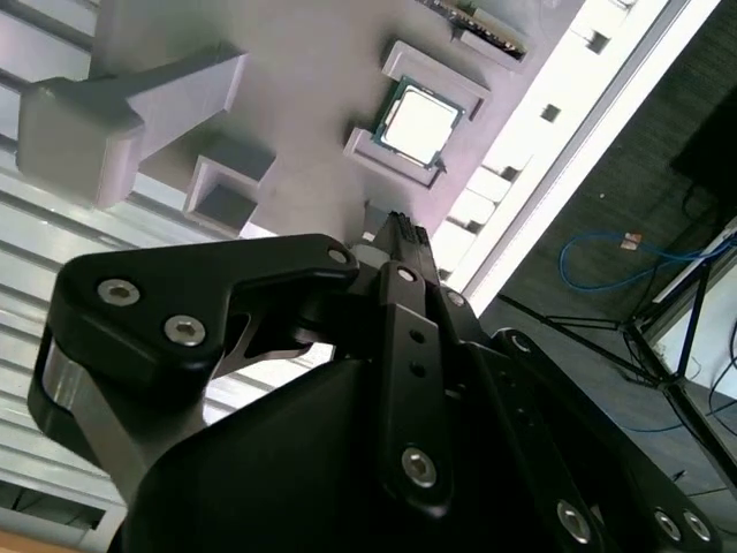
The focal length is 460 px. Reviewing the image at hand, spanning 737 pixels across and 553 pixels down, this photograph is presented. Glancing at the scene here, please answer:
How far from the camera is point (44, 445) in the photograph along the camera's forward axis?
1.406ft

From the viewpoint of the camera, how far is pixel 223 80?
0.745 ft

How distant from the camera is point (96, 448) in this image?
74 mm

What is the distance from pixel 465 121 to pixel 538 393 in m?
0.185

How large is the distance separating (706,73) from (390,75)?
1117 mm

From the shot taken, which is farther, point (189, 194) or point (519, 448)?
point (189, 194)

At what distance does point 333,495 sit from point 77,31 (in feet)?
0.944

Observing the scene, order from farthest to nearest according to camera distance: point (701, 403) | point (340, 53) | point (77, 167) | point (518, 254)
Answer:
1. point (701, 403)
2. point (518, 254)
3. point (340, 53)
4. point (77, 167)

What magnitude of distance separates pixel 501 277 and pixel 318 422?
0.260 m

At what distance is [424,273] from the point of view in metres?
0.140

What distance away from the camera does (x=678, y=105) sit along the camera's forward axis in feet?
3.400

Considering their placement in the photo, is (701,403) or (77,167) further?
(701,403)

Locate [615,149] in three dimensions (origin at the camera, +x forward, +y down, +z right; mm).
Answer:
(1097, -303, 602)

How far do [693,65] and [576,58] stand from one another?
1.025m

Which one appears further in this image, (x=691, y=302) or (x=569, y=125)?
(x=691, y=302)

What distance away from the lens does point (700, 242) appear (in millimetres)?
1188

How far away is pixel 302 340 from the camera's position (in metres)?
0.113

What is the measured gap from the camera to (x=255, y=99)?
0.825 ft

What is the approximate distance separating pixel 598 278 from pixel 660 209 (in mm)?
242

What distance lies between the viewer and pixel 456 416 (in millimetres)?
89

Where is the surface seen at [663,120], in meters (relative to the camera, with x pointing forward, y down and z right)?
(1.055, -0.360, 0.694)

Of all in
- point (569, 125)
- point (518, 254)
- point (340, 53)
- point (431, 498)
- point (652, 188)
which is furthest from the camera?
point (652, 188)

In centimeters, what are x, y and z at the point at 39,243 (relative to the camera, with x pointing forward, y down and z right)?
(31.5, -2.1, -22.9)
